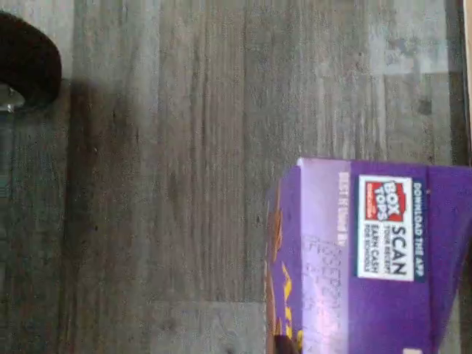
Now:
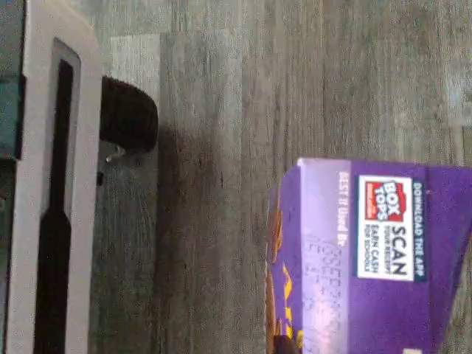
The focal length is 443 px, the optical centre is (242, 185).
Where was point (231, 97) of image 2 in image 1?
[147, 47]
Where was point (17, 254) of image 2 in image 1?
out of view
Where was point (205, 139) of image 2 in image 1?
[120, 92]
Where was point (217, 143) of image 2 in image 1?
[132, 95]
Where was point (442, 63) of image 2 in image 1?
[365, 10]
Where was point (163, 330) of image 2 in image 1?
[71, 295]
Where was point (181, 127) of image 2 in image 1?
[94, 78]
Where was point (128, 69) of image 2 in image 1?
[42, 16]
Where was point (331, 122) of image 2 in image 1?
[251, 72]
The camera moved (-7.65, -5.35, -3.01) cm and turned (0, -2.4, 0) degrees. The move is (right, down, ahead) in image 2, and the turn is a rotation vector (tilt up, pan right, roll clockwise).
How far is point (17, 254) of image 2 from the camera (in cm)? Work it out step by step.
Match in image 1: out of view, so can't triangulate
Depth by eye ≈ 24.3 cm
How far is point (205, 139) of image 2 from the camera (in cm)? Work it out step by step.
Match in image 1: (120, 92)
Lens distortion: small
With the camera's turn undone = (120, 92) rotated by (0, 2.4, 0) degrees = (140, 93)
Disparity in x = 140 - 205 = -65 px
Pixels from centre = 140 - 242 = -102 px
Depth = (focal length * move right - pixels from centre * move ahead) / disparity = (443 * (-7.65) - (-102) * (-3.01)) / (-65) = (-3388.95 - 307.02) / (-65) = -3695.97 / (-65) = 56.9 cm
